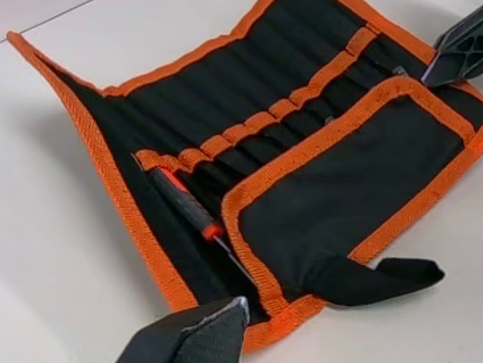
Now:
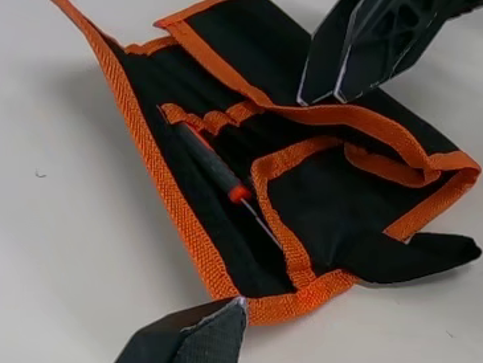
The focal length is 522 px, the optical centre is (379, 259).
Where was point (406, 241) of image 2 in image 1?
moved
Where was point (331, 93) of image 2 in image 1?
moved
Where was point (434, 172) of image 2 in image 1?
moved
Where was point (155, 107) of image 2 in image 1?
moved
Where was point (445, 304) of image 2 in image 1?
[466, 285]
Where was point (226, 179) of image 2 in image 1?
moved
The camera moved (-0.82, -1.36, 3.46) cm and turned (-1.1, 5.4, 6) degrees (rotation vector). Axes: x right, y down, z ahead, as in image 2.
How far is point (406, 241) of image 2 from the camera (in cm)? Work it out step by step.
In image 1: it moved, so can't triangulate
Estimated depth ≈ 21.9 cm
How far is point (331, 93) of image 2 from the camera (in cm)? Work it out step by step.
In image 1: it moved, so can't triangulate
Estimated depth ≈ 21.4 cm
